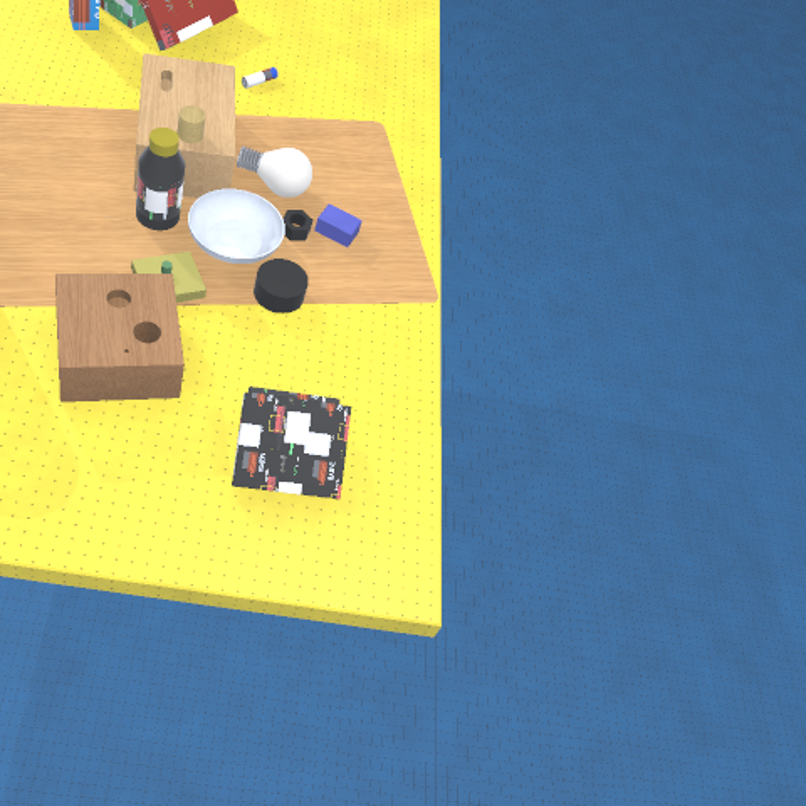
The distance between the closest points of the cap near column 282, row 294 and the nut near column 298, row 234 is 6 cm.
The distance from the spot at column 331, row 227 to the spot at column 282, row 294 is 13 cm.
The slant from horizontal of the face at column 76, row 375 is 88°.
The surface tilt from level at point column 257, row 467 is 31°.
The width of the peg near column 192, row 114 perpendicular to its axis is 3 cm.
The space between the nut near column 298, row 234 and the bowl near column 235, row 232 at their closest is 1 cm.
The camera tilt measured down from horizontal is 51°.
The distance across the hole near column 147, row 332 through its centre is 3 cm.
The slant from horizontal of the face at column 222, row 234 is 0°.
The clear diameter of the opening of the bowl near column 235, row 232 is 10 cm.
